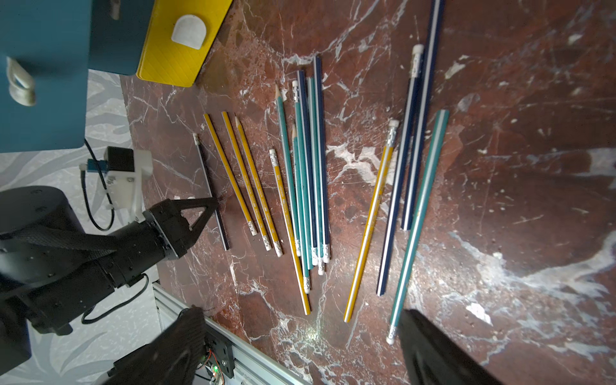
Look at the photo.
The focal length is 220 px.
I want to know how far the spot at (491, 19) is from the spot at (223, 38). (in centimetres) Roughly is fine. 28 cm
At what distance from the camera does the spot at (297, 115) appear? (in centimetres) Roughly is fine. 22 cm
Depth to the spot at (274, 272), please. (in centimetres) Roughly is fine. 29 cm
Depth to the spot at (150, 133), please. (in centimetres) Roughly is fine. 49 cm
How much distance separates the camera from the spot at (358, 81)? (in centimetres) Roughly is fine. 18 cm
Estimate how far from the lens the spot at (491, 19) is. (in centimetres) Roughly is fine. 13 cm
